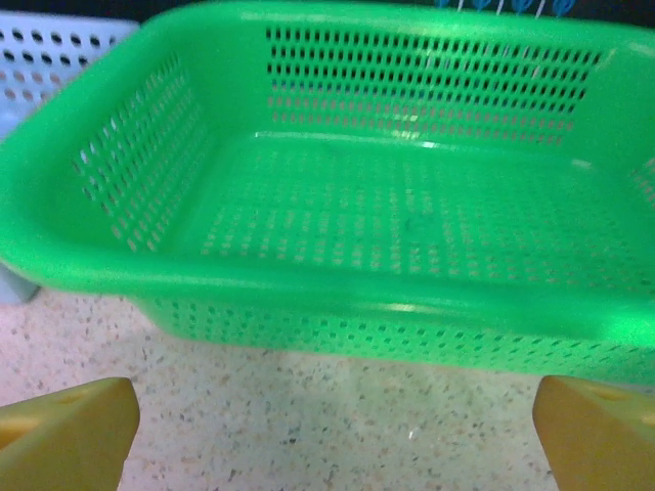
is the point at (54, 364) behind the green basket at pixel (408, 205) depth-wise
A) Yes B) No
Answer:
B) No
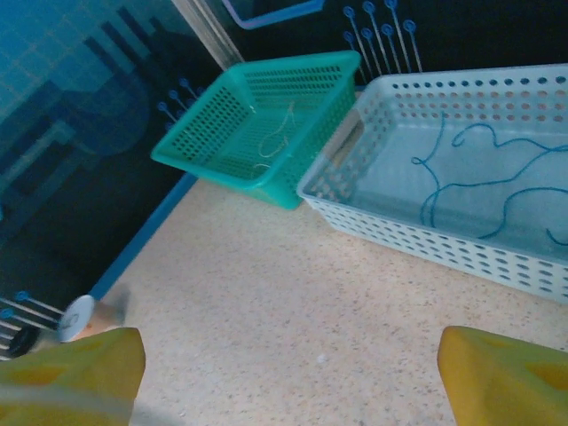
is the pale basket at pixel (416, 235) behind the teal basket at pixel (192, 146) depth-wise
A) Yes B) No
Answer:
B) No
